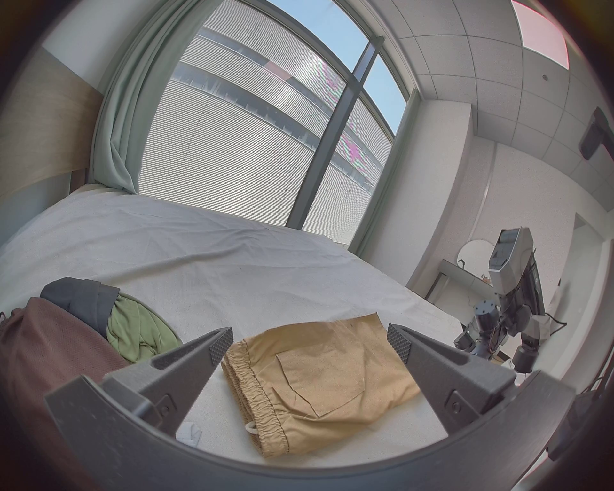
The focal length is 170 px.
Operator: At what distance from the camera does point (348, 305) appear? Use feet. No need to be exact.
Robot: 2
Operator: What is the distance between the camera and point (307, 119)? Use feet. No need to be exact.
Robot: 4
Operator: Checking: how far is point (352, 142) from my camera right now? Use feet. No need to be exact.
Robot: 5
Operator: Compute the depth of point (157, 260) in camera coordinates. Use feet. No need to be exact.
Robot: 1
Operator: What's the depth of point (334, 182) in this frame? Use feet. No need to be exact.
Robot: 5
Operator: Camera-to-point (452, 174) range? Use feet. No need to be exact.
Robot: 5
